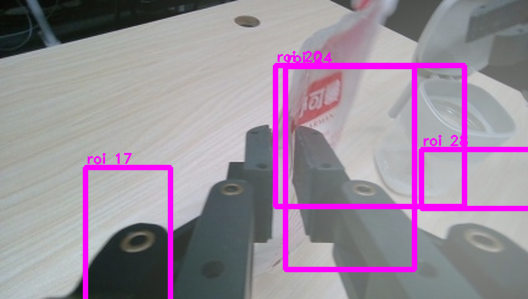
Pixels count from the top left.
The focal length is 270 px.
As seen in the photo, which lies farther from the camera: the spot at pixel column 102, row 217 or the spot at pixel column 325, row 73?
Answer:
The spot at pixel column 102, row 217.
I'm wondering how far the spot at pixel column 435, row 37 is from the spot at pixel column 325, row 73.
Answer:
197 mm.
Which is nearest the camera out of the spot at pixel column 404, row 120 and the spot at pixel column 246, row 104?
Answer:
The spot at pixel column 404, row 120.
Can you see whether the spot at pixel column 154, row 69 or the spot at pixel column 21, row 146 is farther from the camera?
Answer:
The spot at pixel column 154, row 69.
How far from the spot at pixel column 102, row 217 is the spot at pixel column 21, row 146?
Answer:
127 mm.
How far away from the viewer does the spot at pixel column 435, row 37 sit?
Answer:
248 mm.
